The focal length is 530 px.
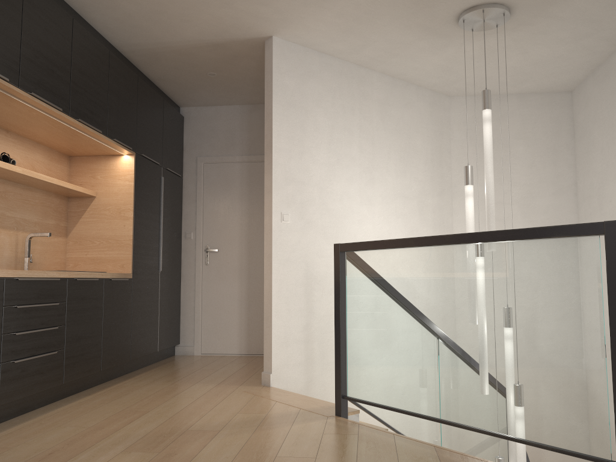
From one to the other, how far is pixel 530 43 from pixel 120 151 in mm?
3514

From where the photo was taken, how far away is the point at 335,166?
4508 millimetres

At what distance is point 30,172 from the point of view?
3727mm

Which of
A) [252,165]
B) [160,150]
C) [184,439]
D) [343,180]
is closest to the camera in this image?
[184,439]

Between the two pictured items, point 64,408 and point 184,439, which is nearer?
point 184,439

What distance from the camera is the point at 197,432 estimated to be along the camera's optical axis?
276 cm

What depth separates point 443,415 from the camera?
2.55m

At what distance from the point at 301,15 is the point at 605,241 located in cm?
273

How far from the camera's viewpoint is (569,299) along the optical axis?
6.93ft

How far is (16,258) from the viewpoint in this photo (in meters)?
3.95

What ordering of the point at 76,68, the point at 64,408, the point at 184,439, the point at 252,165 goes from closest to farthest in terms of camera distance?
the point at 184,439 → the point at 64,408 → the point at 76,68 → the point at 252,165

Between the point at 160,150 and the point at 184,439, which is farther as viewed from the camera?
the point at 160,150

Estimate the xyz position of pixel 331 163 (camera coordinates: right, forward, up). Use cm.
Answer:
(20, 448, 57)

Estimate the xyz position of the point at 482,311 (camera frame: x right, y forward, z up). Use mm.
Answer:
(788, 2415, -364)

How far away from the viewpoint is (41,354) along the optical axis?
3.29 meters

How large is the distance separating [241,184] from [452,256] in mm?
3550

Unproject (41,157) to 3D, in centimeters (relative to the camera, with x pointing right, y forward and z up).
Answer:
(-213, 428, 59)

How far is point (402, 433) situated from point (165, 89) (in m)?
3.91

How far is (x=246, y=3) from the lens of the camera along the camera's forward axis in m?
3.70

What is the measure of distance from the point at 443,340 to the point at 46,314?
2401 mm

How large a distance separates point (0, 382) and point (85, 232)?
1.91 m

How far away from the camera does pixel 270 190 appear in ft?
13.4
